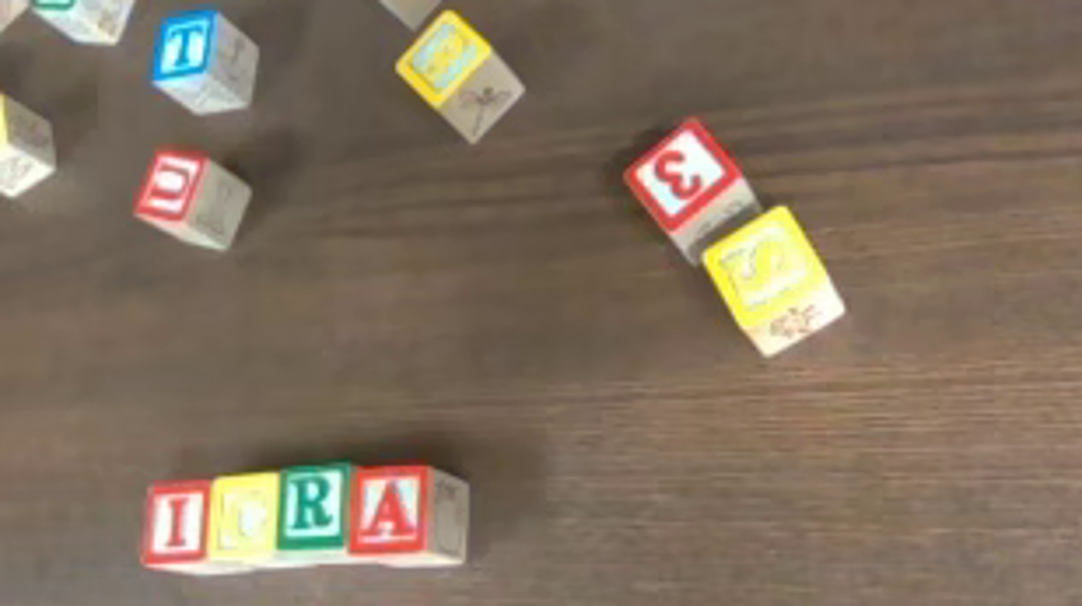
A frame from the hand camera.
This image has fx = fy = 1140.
Prompt: To shift the view from the wooden cube seen at (190, 201) toward the block seen at (768, 271), should the camera pan right or left? Answer in JSON.
Response: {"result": "right"}

Prompt: If the image were spun a whole turn in its own plane, would the block seen at (768, 271) lie to the right or left of the wooden cube seen at (190, 201)? Answer in JSON.
Response: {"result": "right"}

